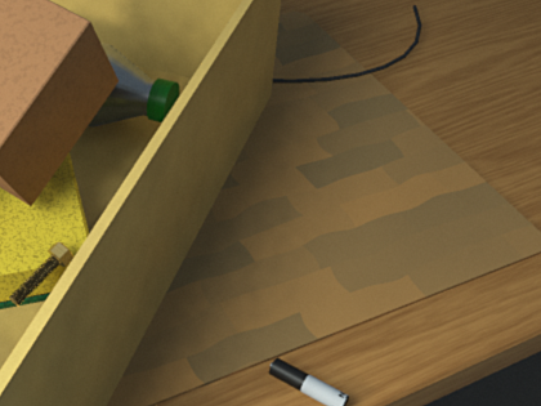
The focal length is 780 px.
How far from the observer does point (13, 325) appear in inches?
17.26

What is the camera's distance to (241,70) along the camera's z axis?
0.51m

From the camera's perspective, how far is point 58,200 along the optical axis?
1.538ft

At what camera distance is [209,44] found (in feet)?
1.96

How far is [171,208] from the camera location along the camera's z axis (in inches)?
17.09
